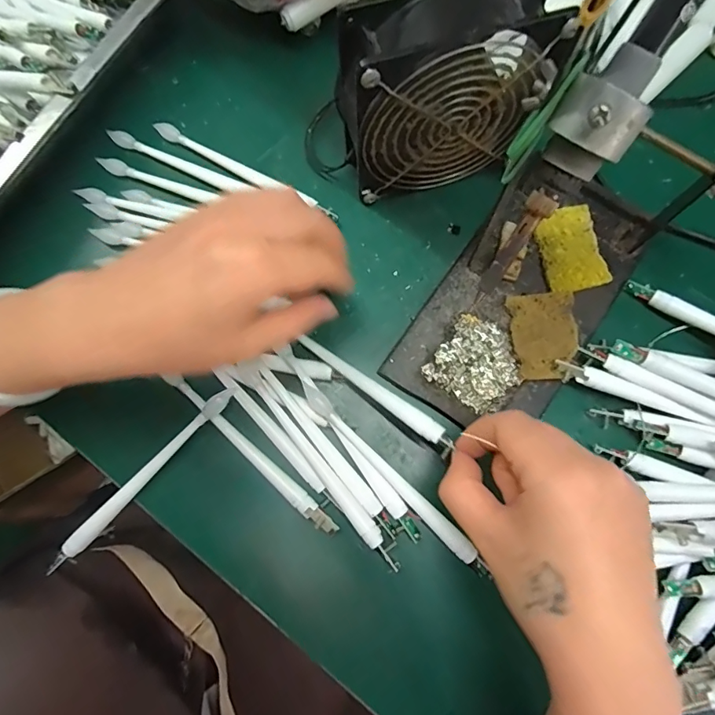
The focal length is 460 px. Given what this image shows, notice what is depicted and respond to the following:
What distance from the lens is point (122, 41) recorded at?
31.6cm

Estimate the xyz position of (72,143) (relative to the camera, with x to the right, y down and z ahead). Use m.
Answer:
(-0.212, -0.159, 0.344)

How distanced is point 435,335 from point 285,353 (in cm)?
9.8

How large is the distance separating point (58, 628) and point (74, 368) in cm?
14.0

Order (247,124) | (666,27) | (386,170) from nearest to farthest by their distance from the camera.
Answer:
(666,27)
(386,170)
(247,124)

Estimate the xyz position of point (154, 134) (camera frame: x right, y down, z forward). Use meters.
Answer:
(-0.154, -0.168, 0.350)

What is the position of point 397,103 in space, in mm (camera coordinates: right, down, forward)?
(21, -136, 248)

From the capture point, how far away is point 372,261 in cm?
32.8

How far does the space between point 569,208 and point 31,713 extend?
1.300ft

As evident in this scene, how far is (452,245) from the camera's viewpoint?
32.7 centimetres

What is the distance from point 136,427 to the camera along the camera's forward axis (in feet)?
1.186

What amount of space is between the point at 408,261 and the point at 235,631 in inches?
13.05

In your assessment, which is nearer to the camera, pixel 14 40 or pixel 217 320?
pixel 217 320

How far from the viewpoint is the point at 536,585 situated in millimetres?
191

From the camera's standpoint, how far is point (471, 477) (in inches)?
9.30

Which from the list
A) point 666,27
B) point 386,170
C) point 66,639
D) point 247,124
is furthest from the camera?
point 247,124

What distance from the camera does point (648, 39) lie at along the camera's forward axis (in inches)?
6.43

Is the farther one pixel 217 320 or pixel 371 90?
pixel 371 90

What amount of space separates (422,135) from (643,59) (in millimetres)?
132

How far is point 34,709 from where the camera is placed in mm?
201

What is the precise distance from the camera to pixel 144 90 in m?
0.360

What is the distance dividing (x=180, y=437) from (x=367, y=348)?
132 millimetres

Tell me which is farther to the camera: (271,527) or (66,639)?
(271,527)
